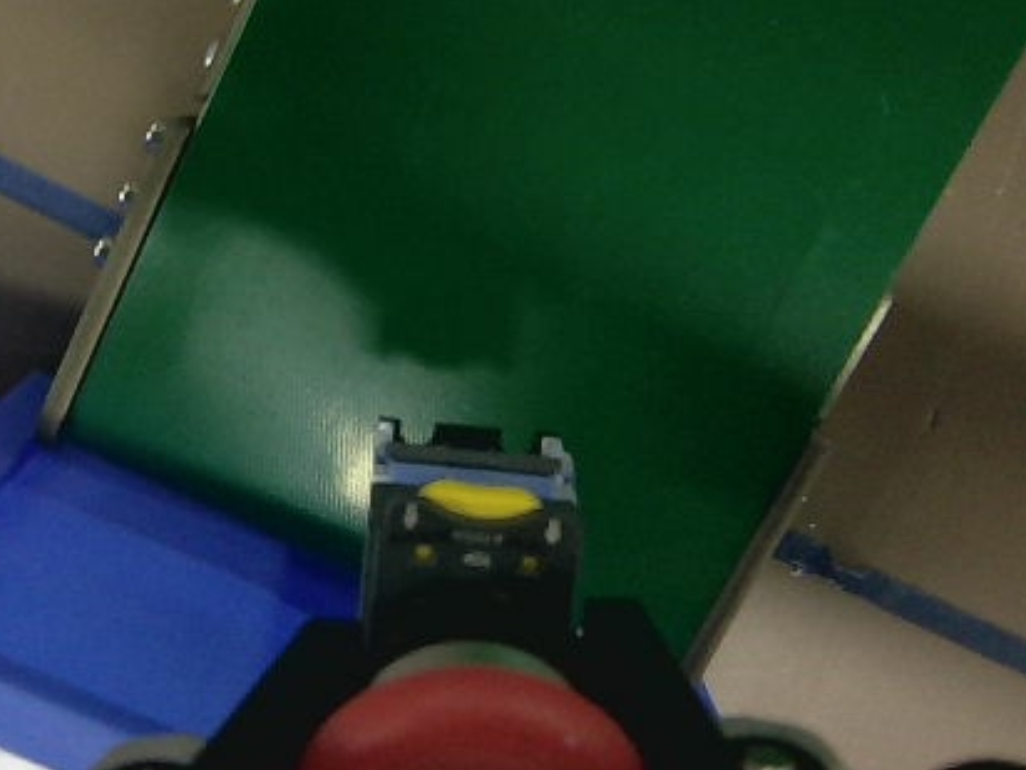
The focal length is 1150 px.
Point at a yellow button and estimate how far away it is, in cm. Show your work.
Pixel: (473, 502)
Edges: (420, 495), (538, 509)
Size in pixels = sqrt((538 - 420)^2 + (509 - 495)^2) = 119 px
Real size ≈ 1.6 cm
Distance from the camera = focal length * real size / size in pixels = 1150 * 1.6 / 119 = 15.5 cm
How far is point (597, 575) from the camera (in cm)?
25.3
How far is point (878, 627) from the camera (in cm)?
32.8
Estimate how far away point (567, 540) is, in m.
0.147
